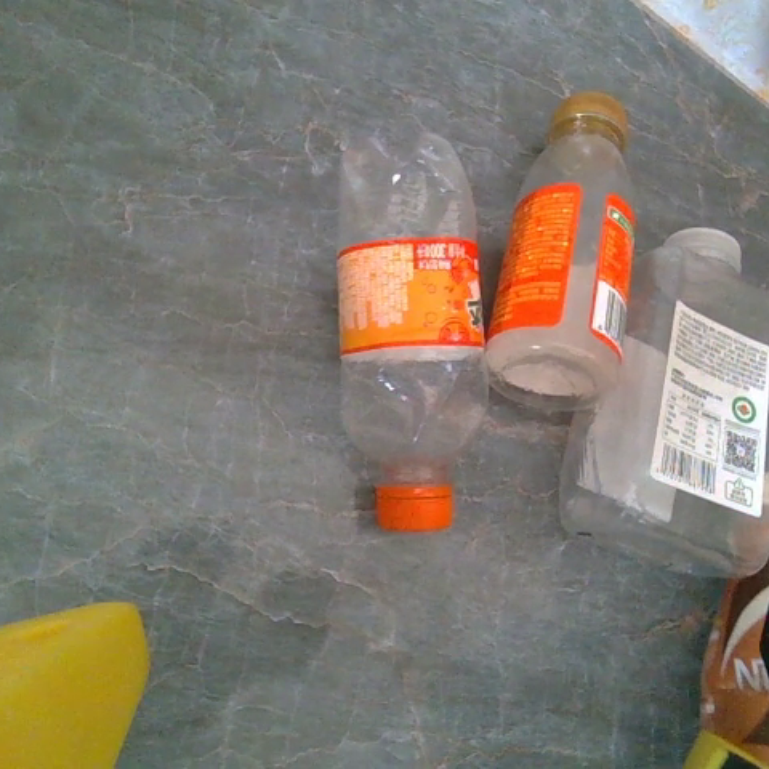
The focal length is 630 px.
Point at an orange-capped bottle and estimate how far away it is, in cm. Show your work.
Pixel: (409, 361)
Opposite edges: (338, 335), (482, 329)
Apparent size = √((482 - 338)² + (335 - 329)²) = 144 px
True size ≈ 5.6 cm
Distance = focal length × true size / apparent size = 630 × 5.6 / 144 = 24.5 cm
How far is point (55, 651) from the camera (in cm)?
7.6
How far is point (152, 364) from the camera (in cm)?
24.6
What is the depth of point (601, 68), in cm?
37.7
